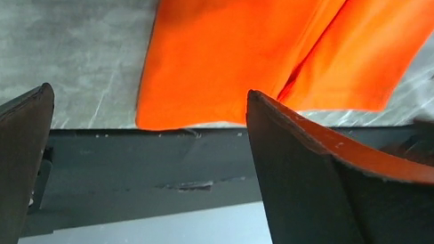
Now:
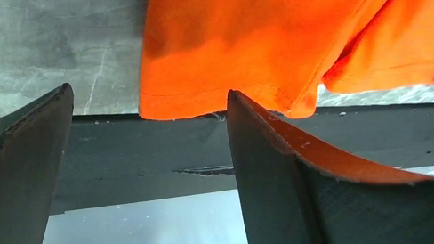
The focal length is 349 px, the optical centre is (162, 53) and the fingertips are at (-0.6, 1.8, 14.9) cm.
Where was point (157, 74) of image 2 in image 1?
[154, 89]
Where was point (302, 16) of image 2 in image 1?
[262, 45]
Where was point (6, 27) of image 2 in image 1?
[45, 49]
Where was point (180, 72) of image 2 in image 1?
[171, 88]
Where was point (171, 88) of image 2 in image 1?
[163, 102]
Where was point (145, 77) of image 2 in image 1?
[143, 93]
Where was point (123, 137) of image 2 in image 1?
[116, 151]
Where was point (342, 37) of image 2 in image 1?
[289, 64]
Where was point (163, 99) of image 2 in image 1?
[156, 111]
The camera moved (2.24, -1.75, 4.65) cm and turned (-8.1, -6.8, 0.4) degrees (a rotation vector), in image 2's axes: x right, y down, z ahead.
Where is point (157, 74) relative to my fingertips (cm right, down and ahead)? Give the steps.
Match in image 1: (154, 89)
Lens distortion: small
Without the rotation = (154, 89) rotated by (8.1, 6.8, -0.4) degrees = (196, 39)
Shift in x = 196 - 157 = 39 px
Pixels from centre = 196 - 162 = 34 px
Depth = (focal length * move right - pixels from centre * move ahead) / shift = (349 * 2.24 - 34 * 4.65) / 39 = (781.76 - 158.1) / 39 = 623.66 / 39 = 16.0 cm
Right of the camera = (x - centre x) * depth / focal length = (157 - 162) * 16.0 / 349 = -0.2 cm
Down from the camera = (y - centre y) * depth / focal length = (74 - 53) * 16.0 / 349 = 1.0 cm
From the fingertips = (right, down, depth) - fingertips = (-0.2, 1.0, 16.0) - (-0.6, 1.8, 14.9) = (0.4, -0.8, 1.1) cm
Between the fingers? maybe
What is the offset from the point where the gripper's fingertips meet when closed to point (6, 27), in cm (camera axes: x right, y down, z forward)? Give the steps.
Match in image 1: (45, 49)
Lens distortion: small
Without the rotation = (45, 49) rotated by (8.1, 6.8, -0.4) degrees = (88, 1)
Shift in x = 88 - 6 = 82 px
Pixels from centre = 88 - 162 = -74 px
Depth = (focal length * move right - pixels from centre * move ahead) / shift = (349 * 2.24 - (-74) * 4.65) / 82 = (781.76 - (-344.1)) / 82 = 1125.86 / 82 = 13.7 cm
Right of the camera = (x - centre x) * depth / focal length = (6 - 162) * 13.7 / 349 = -6.1 cm
Down from the camera = (y - centre y) * depth / focal length = (27 - 53) * 13.7 / 349 = -1.0 cm
From the fingertips = (right, down, depth) - fingertips = (-6.1, -1.0, 13.7) - (-0.6, 1.8, 14.9) = (-5.5, -2.8, -1.2) cm
Between the fingers? no
